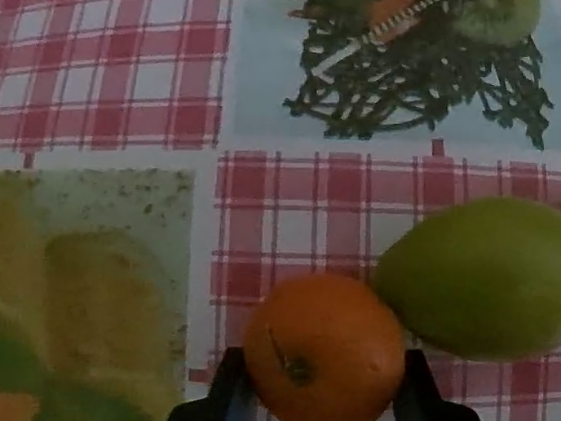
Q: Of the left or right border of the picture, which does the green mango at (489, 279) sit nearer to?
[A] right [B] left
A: [A] right
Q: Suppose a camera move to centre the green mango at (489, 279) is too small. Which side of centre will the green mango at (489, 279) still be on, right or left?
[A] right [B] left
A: [A] right
